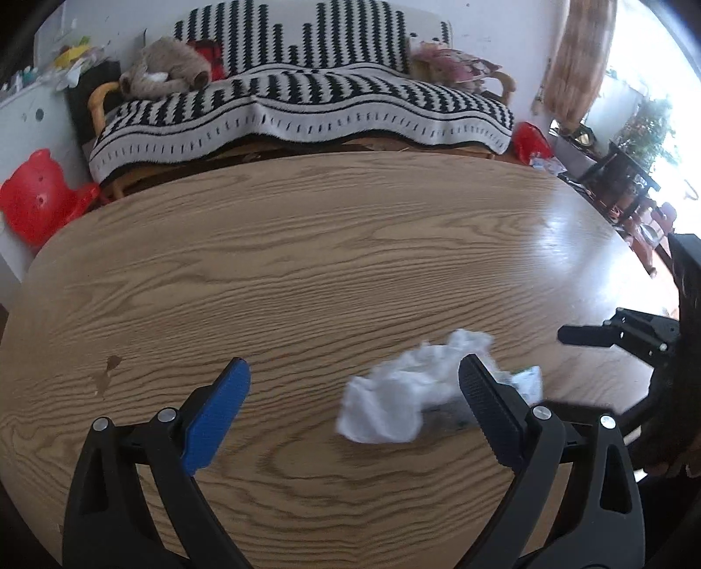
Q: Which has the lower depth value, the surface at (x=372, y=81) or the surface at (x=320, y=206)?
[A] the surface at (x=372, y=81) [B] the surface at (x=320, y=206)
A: B
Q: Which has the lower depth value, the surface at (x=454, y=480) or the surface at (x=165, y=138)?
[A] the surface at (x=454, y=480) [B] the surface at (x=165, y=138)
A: A
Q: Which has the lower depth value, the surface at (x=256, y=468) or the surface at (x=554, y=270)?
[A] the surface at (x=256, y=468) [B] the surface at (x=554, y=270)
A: A
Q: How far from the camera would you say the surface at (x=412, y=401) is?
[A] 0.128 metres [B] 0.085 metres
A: A
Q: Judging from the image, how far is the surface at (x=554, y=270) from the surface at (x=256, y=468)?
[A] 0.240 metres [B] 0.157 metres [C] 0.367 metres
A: C
